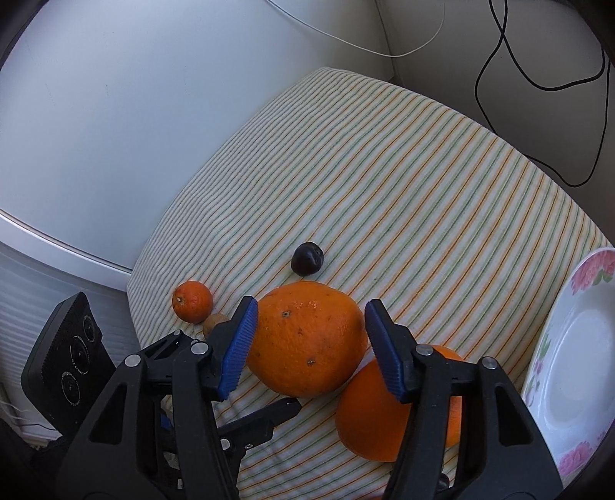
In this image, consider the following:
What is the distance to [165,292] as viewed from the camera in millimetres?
226

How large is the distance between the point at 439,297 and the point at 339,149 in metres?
0.15

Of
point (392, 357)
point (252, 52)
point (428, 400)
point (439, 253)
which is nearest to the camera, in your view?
point (428, 400)

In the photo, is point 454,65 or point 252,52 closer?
point 252,52

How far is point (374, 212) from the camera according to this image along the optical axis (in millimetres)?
170

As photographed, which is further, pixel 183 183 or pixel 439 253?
pixel 183 183

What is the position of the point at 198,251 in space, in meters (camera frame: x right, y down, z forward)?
(-0.114, 0.008, 0.225)

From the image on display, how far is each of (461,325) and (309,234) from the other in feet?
0.42

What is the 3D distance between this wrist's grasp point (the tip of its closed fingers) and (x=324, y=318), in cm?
2.0

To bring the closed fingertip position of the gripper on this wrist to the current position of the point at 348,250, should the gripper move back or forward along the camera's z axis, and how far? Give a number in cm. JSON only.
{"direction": "forward", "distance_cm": 3.8}

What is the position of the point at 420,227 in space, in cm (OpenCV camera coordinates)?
(7.7, -1.1, 15.1)

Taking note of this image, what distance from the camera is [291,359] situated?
0.332 feet

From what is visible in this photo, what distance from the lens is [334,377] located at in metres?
0.10

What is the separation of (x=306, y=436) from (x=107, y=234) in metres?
0.34

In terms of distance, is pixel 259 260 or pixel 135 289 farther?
pixel 135 289

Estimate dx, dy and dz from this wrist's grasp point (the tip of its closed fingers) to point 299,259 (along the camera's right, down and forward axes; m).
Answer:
(-0.008, -0.026, 0.033)

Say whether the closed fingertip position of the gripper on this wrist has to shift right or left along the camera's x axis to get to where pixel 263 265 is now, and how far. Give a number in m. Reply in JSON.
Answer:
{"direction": "left", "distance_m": 0.039}

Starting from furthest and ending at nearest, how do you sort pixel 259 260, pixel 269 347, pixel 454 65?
pixel 454 65 > pixel 259 260 > pixel 269 347

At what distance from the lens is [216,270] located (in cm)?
20.5

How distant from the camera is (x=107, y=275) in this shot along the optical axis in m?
0.26

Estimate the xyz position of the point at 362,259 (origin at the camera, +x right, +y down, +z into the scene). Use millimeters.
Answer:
(37, 11, 161)

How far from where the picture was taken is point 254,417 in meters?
0.10

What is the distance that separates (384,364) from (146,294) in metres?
0.29

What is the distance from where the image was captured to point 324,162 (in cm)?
20.1

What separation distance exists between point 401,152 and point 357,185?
1.92 inches

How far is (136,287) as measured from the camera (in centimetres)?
26.3

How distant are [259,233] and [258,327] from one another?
0.10 m
